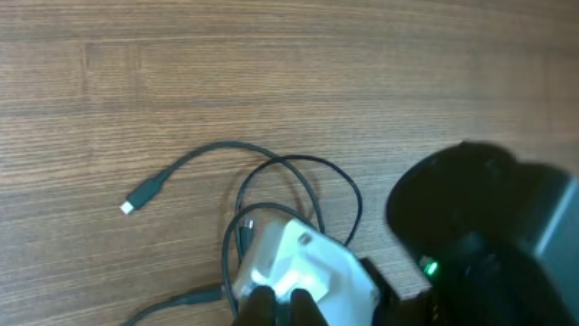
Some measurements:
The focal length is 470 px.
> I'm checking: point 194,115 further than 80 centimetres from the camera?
no
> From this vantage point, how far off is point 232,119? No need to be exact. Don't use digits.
thirty-seven centimetres
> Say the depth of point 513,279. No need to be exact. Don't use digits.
sixteen centimetres
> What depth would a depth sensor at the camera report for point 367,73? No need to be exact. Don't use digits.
forty-two centimetres
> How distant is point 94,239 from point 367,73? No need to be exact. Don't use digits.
twenty-seven centimetres
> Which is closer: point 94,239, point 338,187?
point 94,239
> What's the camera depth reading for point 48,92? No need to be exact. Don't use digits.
thirty-one centimetres
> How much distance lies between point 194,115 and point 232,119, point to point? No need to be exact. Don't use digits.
three centimetres
